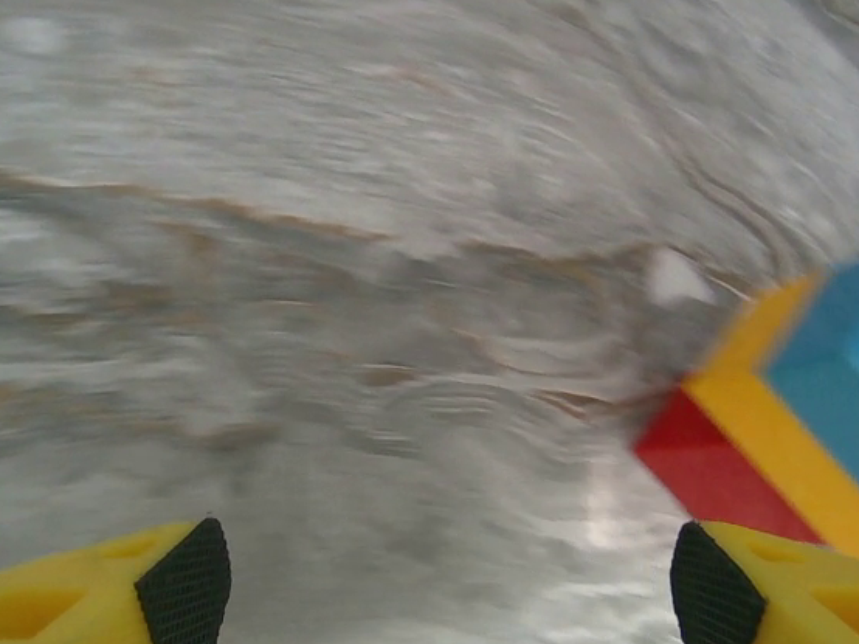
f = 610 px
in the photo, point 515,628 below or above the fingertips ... below
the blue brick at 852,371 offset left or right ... 6 centimetres to the right
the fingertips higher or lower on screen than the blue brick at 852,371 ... lower
